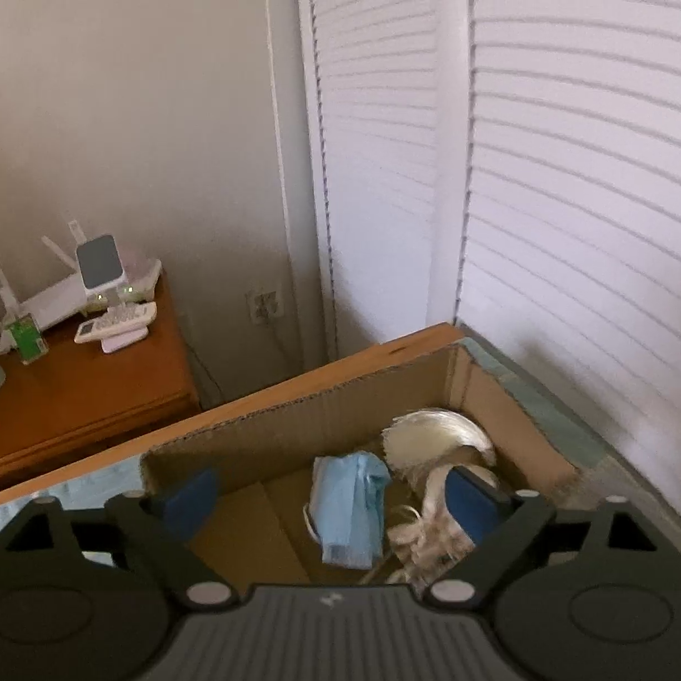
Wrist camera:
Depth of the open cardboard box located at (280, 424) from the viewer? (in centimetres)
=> 26.0 cm or so.
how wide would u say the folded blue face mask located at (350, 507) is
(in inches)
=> About 1.8 in across.
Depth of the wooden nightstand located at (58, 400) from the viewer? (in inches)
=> Looks like 18.2 in.
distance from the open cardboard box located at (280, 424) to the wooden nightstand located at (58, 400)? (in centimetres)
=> About 38.4 cm apart.
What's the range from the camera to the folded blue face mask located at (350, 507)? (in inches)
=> 9.1 in.
